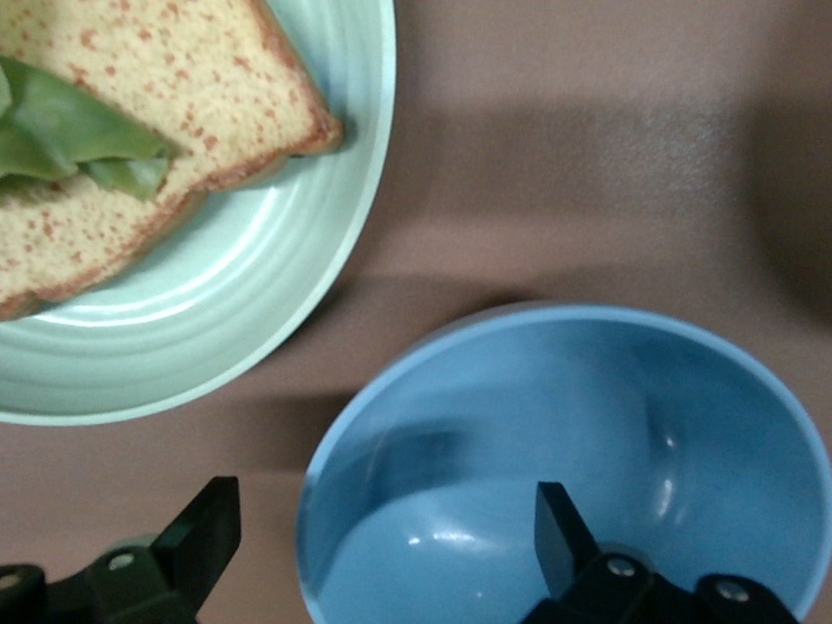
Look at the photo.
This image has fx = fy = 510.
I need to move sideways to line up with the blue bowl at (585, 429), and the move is 0.067 m to the right.
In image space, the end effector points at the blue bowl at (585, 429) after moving up.
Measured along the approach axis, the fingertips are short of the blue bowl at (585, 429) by 0.009 m.
